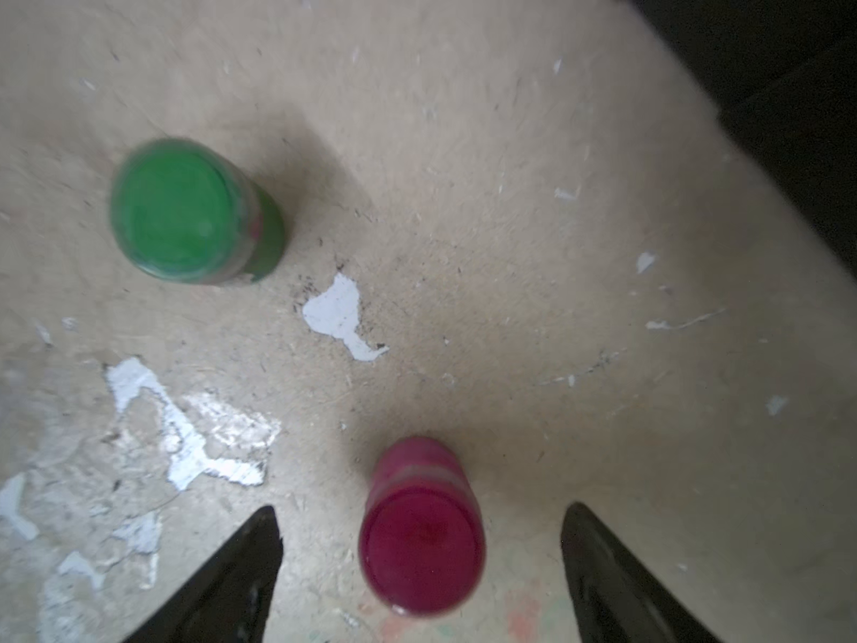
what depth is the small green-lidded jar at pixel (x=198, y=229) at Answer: around 8.9cm
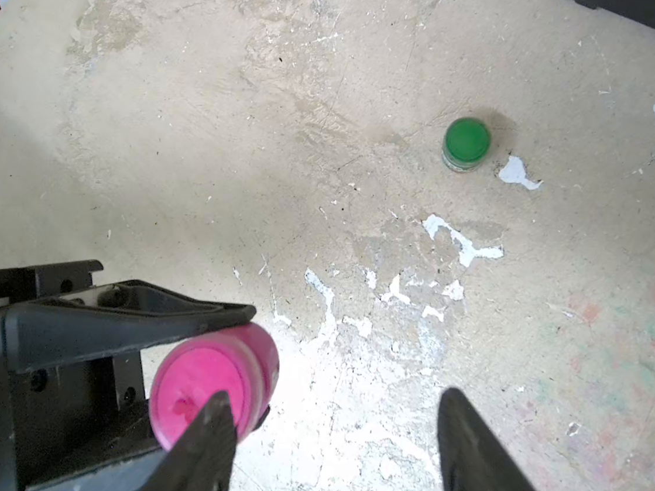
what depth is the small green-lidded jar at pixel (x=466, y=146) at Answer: around 28.4cm
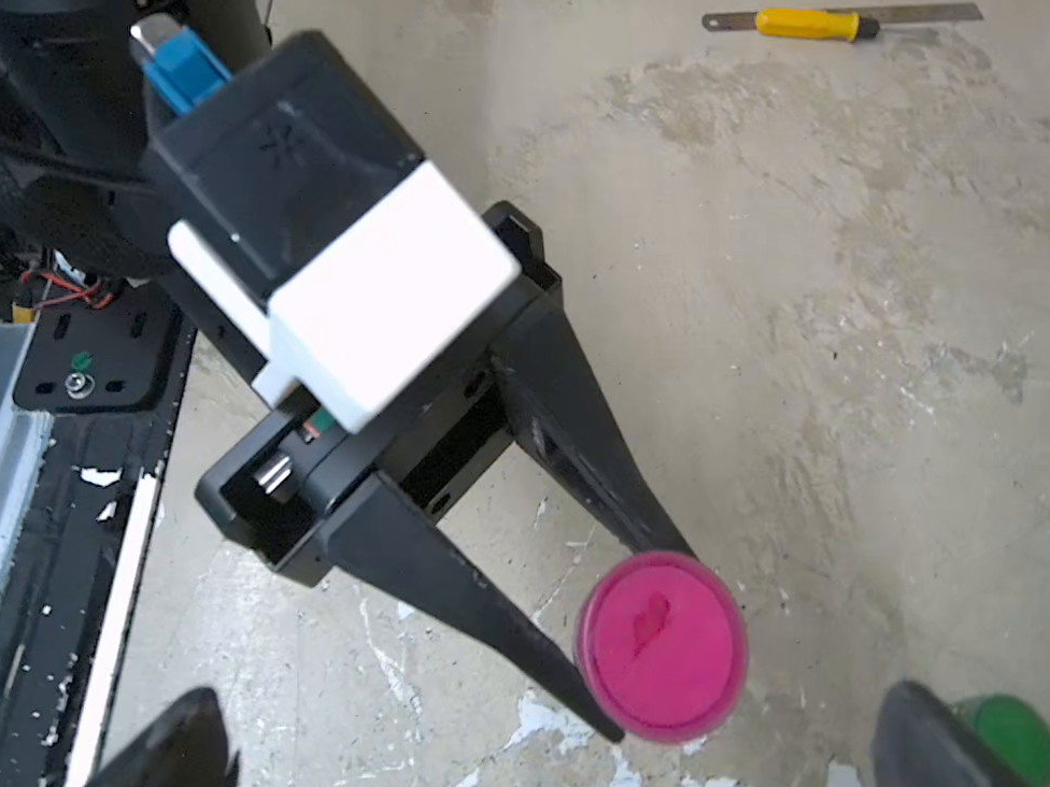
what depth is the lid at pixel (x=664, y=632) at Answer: around 14.3cm
